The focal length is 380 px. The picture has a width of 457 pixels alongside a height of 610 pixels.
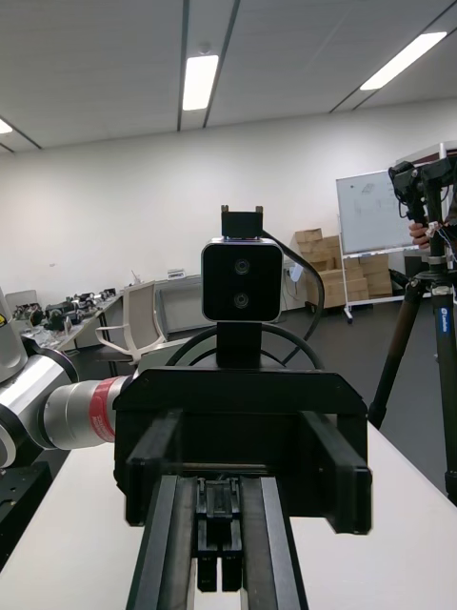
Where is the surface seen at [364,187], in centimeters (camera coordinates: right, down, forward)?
(171.2, -144.3, 452.7)

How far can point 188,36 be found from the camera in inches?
120.87

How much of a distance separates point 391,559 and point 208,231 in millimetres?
4944

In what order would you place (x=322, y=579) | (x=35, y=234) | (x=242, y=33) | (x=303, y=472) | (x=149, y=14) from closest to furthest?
(x=303, y=472)
(x=322, y=579)
(x=149, y=14)
(x=242, y=33)
(x=35, y=234)

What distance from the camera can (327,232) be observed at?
17.494ft

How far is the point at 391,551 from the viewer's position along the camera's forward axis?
1.690 feet

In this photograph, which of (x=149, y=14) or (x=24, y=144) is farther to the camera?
(x=24, y=144)

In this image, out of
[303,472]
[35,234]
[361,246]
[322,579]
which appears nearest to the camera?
[303,472]

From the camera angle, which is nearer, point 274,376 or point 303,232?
point 274,376

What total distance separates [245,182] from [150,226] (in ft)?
4.766

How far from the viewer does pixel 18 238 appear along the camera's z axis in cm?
506.1

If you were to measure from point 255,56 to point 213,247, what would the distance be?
4129mm

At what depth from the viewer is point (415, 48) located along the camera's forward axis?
3.802 meters

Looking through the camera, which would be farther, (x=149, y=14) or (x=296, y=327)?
(x=296, y=327)

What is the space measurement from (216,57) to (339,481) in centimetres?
410.4

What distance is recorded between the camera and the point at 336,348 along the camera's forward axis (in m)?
3.791

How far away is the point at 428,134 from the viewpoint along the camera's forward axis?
5.385 meters

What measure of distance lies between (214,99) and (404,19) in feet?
6.633

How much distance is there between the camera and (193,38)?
311.9 centimetres

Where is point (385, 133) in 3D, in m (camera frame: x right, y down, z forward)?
(2.332, -2.480, 5.346)

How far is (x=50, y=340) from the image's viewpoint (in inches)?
105.15

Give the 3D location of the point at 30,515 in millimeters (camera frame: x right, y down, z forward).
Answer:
(-913, 993, 1758)

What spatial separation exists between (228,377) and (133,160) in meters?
5.504
